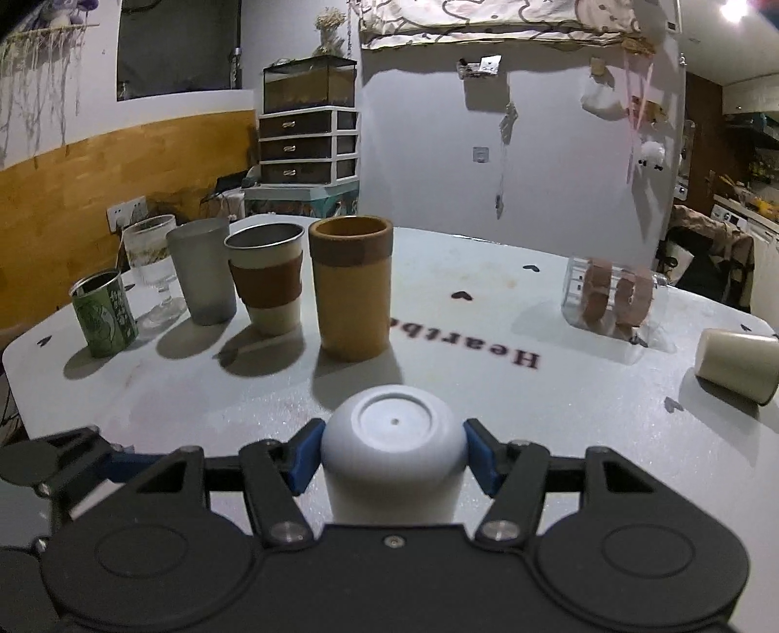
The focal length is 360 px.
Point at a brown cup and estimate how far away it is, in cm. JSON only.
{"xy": [350, 247], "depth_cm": 27.5}
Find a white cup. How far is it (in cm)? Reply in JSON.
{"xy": [393, 445], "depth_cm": 10.8}
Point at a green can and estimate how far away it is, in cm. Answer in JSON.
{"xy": [101, 306], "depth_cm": 30.1}
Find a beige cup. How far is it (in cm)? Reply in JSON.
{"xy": [266, 253], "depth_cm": 31.2}
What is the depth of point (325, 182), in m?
1.16
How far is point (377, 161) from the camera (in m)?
1.27
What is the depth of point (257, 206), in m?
1.22
